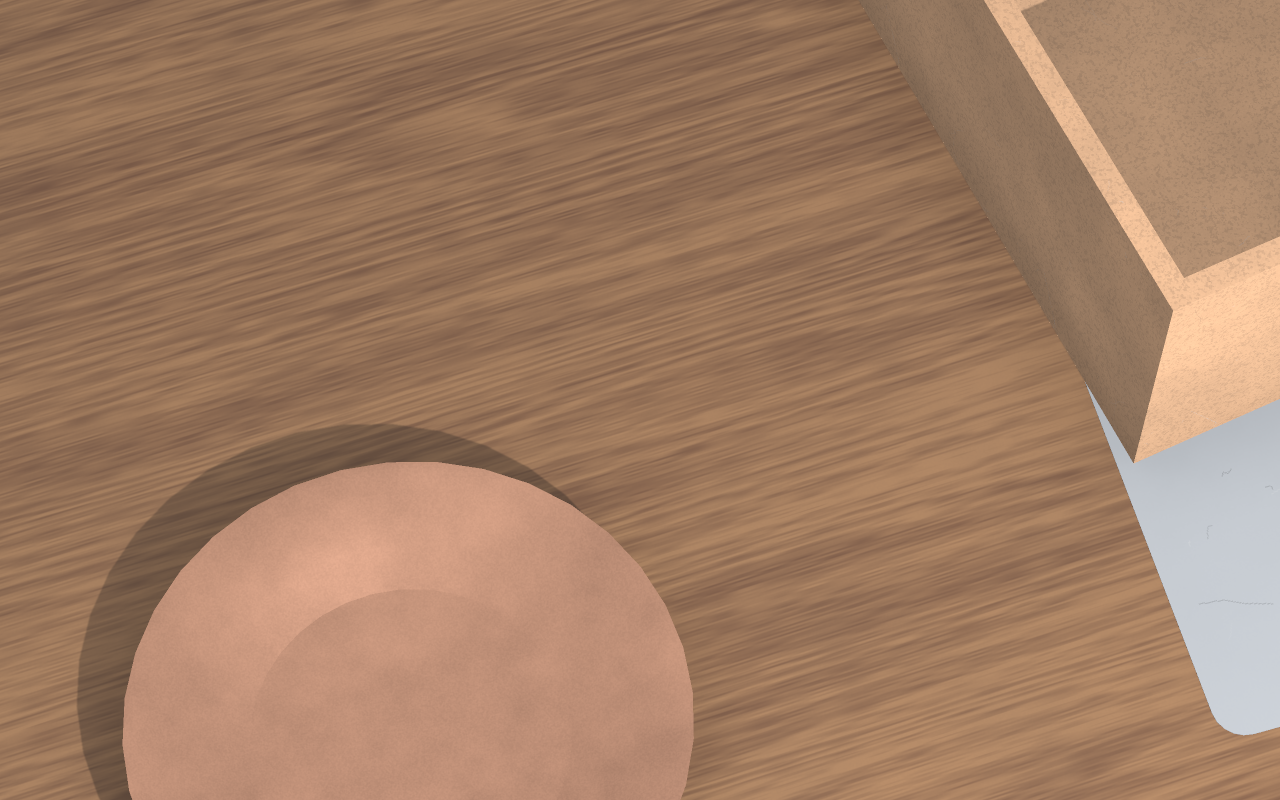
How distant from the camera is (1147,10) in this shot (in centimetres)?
159.8

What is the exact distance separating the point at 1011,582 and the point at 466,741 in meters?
0.207

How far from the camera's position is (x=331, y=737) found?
4.785 feet

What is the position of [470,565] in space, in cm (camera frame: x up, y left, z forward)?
(-6.0, 6.1, 148.4)

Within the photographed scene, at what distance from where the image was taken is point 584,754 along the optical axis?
4.770 feet

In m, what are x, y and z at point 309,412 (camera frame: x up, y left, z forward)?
(-0.005, 0.122, 1.521)

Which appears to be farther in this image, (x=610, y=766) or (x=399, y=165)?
(x=399, y=165)

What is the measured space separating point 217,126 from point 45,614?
0.211m

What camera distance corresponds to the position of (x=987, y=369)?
60.25 inches

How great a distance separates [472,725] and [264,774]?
0.076 metres

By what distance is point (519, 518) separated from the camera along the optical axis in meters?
1.483

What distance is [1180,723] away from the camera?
1.467 meters

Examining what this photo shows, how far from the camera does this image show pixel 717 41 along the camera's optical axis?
1.594 m

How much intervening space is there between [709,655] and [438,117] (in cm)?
24.6

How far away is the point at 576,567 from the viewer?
1.476 metres

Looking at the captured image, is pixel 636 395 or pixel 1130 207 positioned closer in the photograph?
pixel 1130 207

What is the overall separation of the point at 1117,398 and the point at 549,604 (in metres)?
0.221

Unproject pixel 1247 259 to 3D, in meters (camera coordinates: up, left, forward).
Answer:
(0.048, -0.209, 1.415)

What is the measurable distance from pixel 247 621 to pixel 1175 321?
0.347 metres

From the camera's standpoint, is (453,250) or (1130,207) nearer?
(1130,207)

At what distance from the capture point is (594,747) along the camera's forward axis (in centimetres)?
145.4
